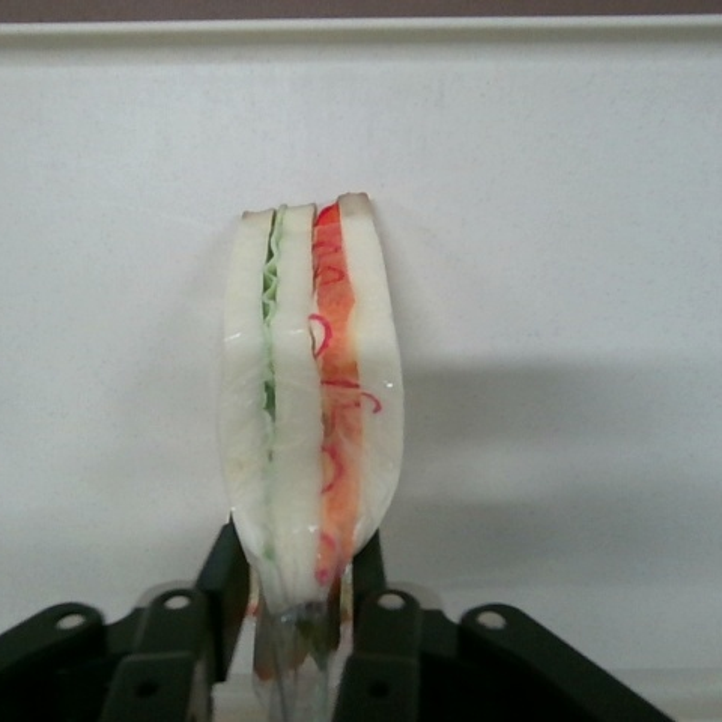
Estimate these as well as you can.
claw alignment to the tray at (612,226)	0.111 m right; 0.095 m up
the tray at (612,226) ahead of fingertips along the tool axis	0.066 m
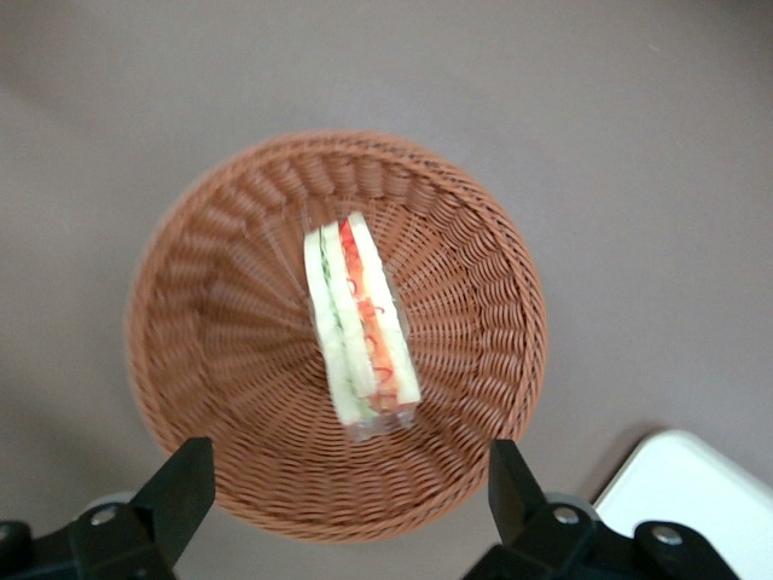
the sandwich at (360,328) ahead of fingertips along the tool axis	0.113 m
